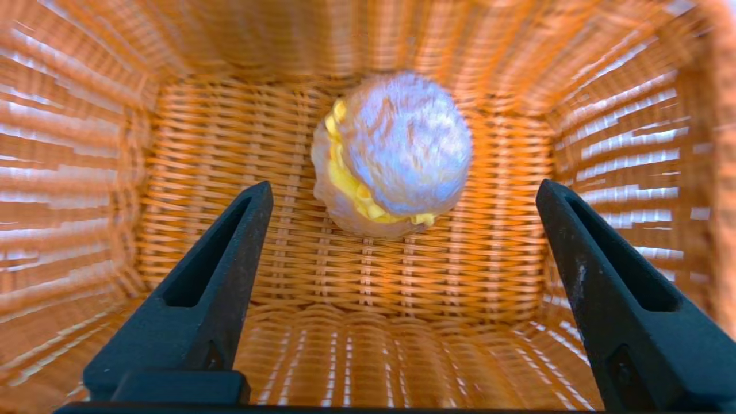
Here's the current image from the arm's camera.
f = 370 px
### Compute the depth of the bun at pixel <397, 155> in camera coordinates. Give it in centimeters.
Around 16.3 centimeters

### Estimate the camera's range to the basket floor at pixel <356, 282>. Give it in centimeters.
Around 21.1 centimeters

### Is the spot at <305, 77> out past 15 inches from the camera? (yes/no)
No

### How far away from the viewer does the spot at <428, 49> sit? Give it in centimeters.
Around 18.9 centimeters

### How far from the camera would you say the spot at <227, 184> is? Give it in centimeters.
Around 21.0 centimeters

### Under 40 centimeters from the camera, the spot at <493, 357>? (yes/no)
Yes

